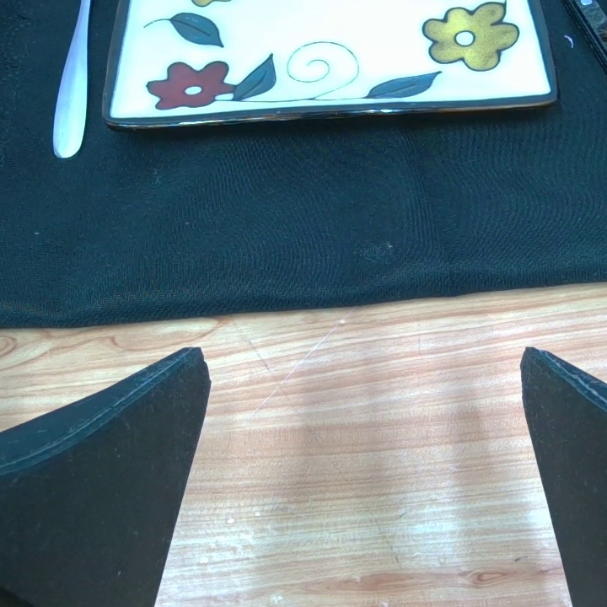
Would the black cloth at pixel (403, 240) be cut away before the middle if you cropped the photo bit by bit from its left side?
No
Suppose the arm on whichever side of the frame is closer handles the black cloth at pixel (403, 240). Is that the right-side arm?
Yes
